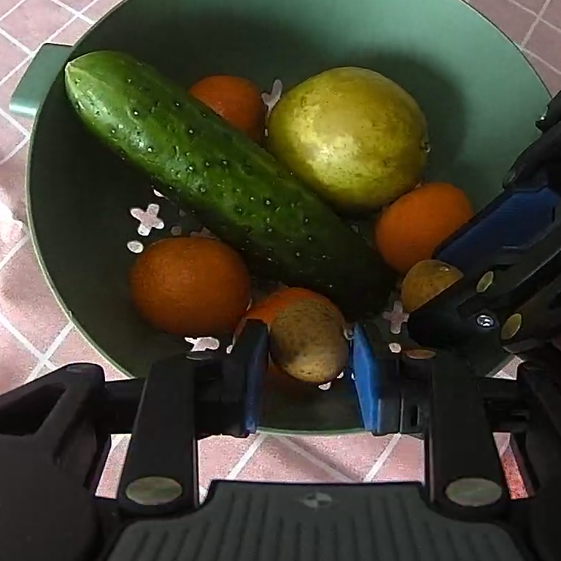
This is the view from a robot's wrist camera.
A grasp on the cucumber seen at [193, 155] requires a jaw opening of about 0.035 m.
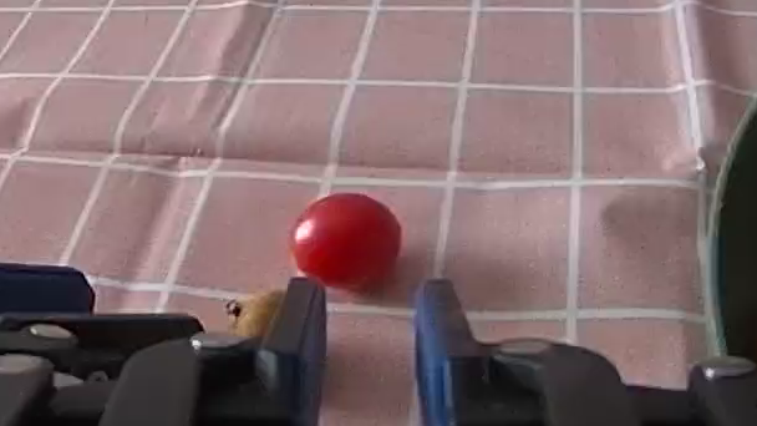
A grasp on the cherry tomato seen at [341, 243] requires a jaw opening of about 0.031 m.
